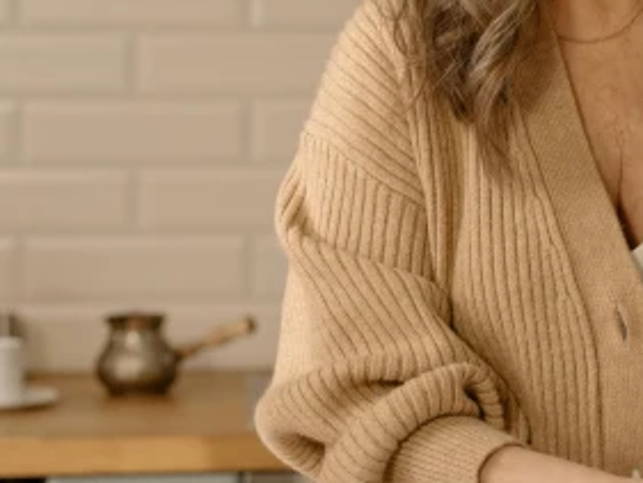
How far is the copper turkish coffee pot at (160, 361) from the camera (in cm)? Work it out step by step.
Edges: (104, 326), (257, 326)
Physical span ≈ 20.3 cm
Span in the image = 257 - 104 = 153 px
Focal length ≈ 2330 px
Distance = focal length * physical span / span in the image = 2330 * 20.3 / 153 = 309.1 cm
